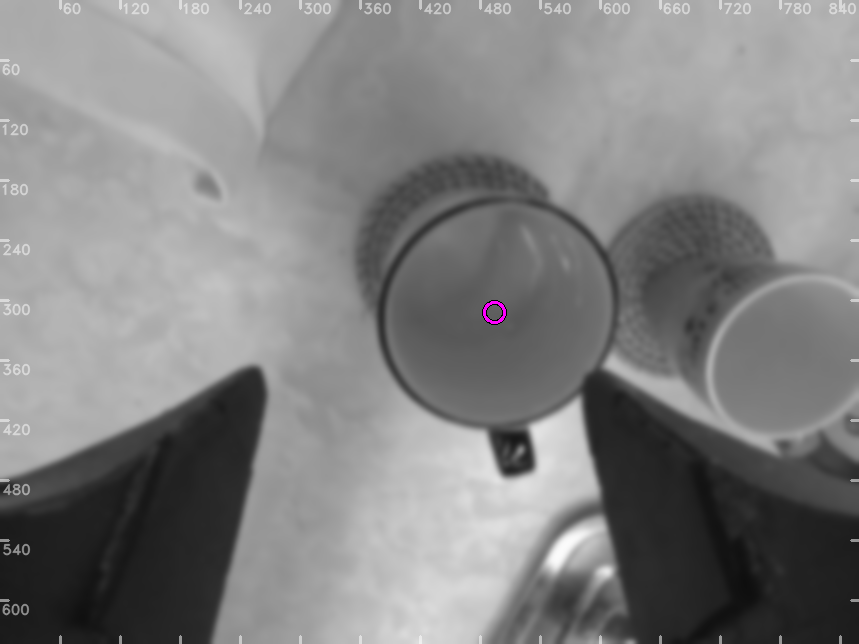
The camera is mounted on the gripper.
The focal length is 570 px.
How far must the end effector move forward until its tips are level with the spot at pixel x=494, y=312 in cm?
10.7
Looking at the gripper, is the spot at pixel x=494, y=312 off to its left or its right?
right
